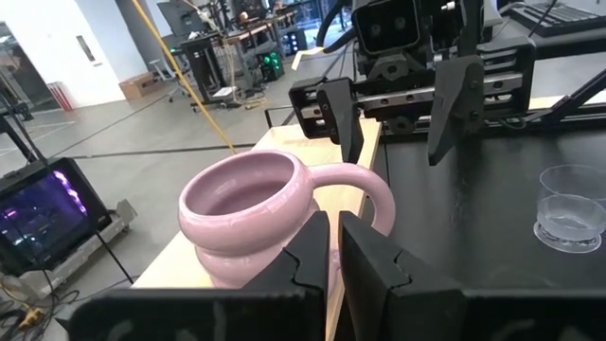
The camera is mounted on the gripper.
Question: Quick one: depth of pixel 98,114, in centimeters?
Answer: That's 564 centimeters.

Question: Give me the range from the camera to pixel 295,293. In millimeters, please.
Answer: Looks like 36 millimeters.

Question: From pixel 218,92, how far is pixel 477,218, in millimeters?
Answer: The distance is about 4859 millimeters.

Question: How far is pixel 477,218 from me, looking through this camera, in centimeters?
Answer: Around 46 centimeters.

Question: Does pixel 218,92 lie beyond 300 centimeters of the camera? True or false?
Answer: True

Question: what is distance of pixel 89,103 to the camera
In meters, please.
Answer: Somewhere near 6.00 meters.

